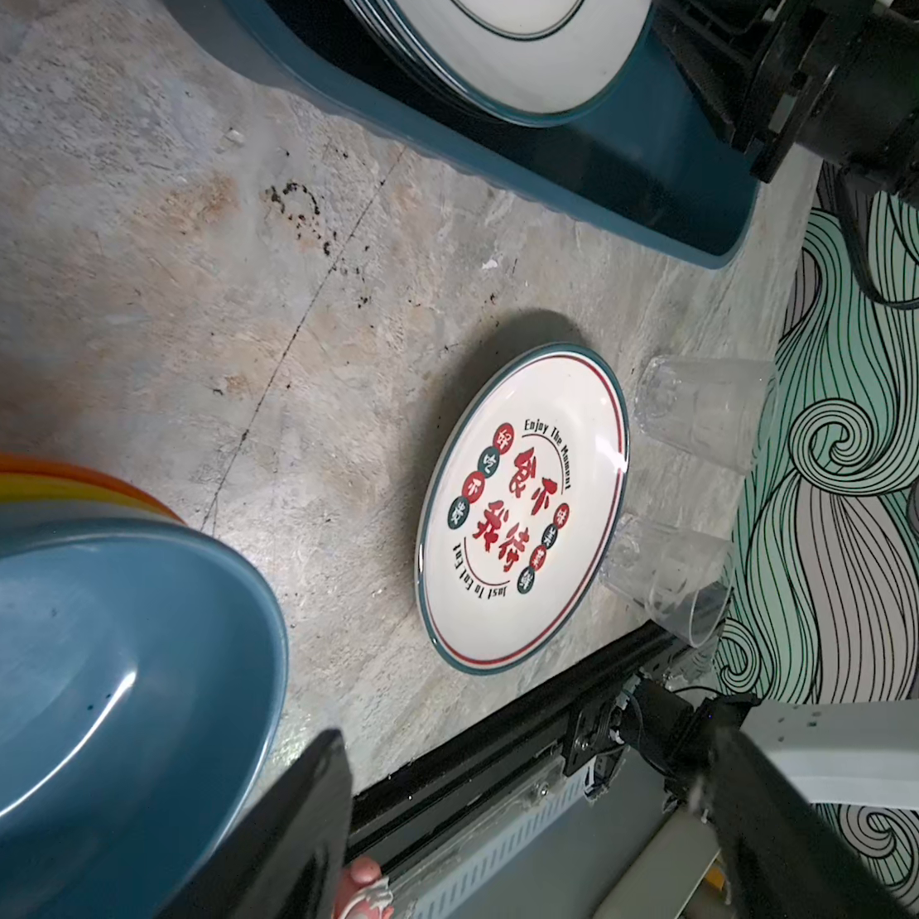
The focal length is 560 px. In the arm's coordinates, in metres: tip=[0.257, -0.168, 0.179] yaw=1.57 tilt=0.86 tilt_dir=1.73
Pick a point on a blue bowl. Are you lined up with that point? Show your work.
Blue bowl: at (16, 672)
Spot straight below the gripper: (160, 475)
Error right in the image ≈ -0.052 m
Error up in the image ≈ -0.016 m
Image right, in the arm's axes = (cos(yaw), sin(yaw)) = (cos(1.57), sin(1.57)) = (0.001, 1.000)
Image up, in the arm's axes = (-sin(yaw), cos(yaw)) = (-1.000, 0.001)
Move = error right * image right + error up * image up = -0.052 * (0.001, 1.000) + (-0.016) * (-1.000, 0.001) = (0.016, -0.052) m
Goal = tip + move = (0.257, -0.168) + (0.016, -0.052) = (0.273, -0.220) m
Distance to move = sqrt(0.016^2 + (-0.052)^2) = 0.054 m
Lined up (within 0.02 m)? 0.054 >= 0.02, so no
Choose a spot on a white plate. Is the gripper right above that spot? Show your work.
White plate: at (529, 478)
Spot straight below the gripper: (160, 475)
Error right in the image ≈ 0.197 m
Error up in the image ≈ -0.067 m
Image right, in the arm's axes = (cos(yaw), sin(yaw)) = (cos(1.57), sin(1.57)) = (0.001, 1.000)
Image up, in the arm's axes = (-sin(yaw), cos(yaw)) = (-1.000, 0.001)
Move = error right * image right + error up * image up = 0.197 * (0.001, 1.000) + (-0.067) * (-1.000, 0.001) = (0.067, 0.197) m
Goal = tip + move = (0.257, -0.168) + (0.067, 0.197) = (0.324, 0.029) m
Distance to move = sqrt(0.067^2 + 0.197^2) = 0.208 m
Lined up (within 0.02 m)? 0.208 >= 0.02, so no
